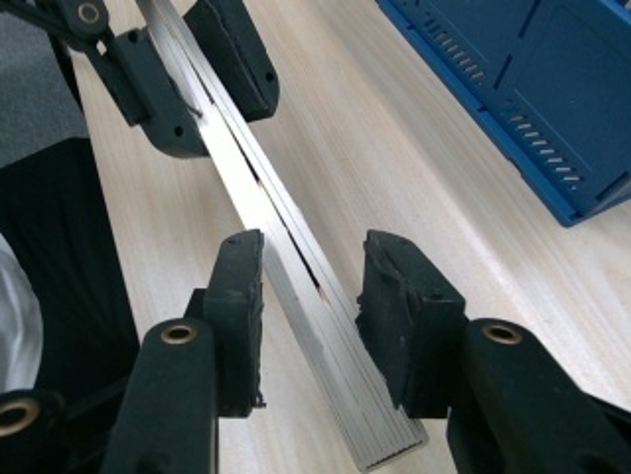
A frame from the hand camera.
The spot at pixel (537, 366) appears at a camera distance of 2.6 inches.
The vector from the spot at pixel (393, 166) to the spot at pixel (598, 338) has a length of 5.3 inches.
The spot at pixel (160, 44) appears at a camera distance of 5.4 inches.
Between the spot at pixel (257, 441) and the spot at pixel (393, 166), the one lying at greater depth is the spot at pixel (393, 166).
